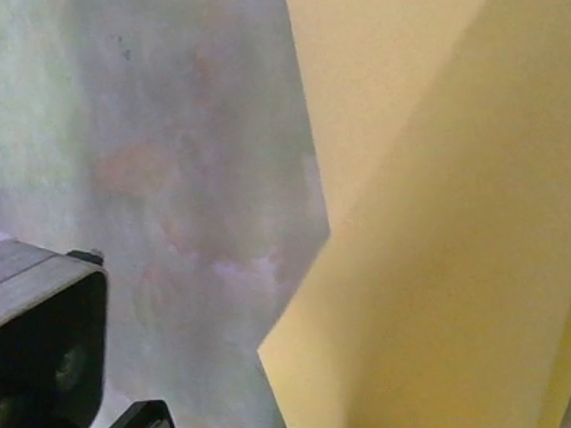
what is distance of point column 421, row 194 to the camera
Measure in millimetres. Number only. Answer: 98
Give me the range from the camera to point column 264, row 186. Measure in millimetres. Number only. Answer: 148
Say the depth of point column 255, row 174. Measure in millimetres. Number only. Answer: 150
